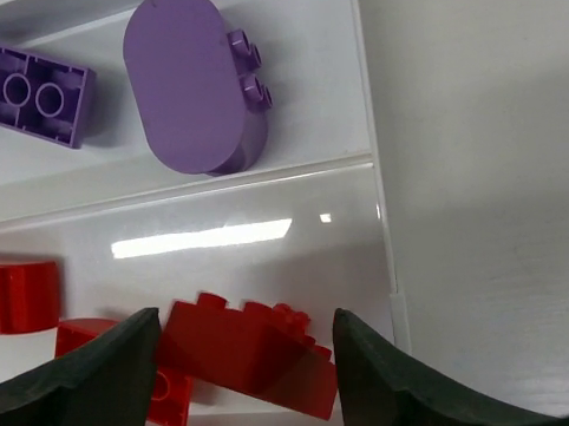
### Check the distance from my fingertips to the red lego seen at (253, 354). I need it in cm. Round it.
2cm

